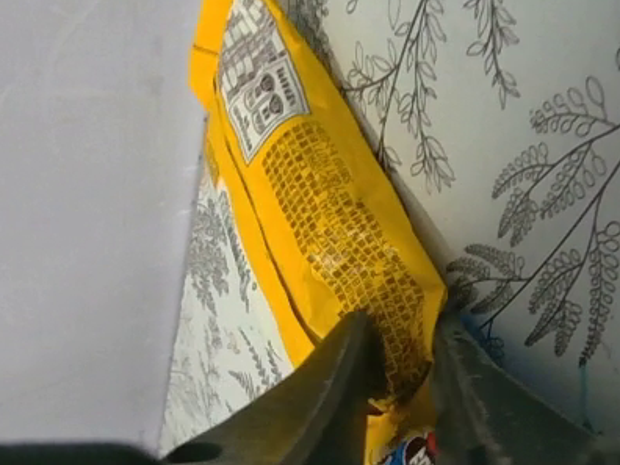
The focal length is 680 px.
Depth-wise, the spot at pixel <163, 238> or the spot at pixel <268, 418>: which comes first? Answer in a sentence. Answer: Measured from the camera, the closer of the spot at pixel <163, 238> and the spot at pixel <268, 418> is the spot at pixel <268, 418>.
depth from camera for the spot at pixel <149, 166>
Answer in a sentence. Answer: Measured from the camera, the spot at pixel <149, 166> is 336 millimeters away.
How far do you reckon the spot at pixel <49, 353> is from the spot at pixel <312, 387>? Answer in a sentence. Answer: The vector from the spot at pixel <49, 353> to the spot at pixel <312, 387> has a length of 399 millimeters.
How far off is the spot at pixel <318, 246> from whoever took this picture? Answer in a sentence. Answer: The estimated depth of the spot at pixel <318, 246> from the camera is 150 millimeters.
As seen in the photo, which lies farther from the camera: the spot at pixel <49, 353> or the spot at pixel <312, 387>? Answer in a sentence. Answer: Of the two, the spot at pixel <49, 353> and the spot at pixel <312, 387>, the farther is the spot at pixel <49, 353>.
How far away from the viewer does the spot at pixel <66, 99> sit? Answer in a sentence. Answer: Measured from the camera, the spot at pixel <66, 99> is 281 millimeters away.
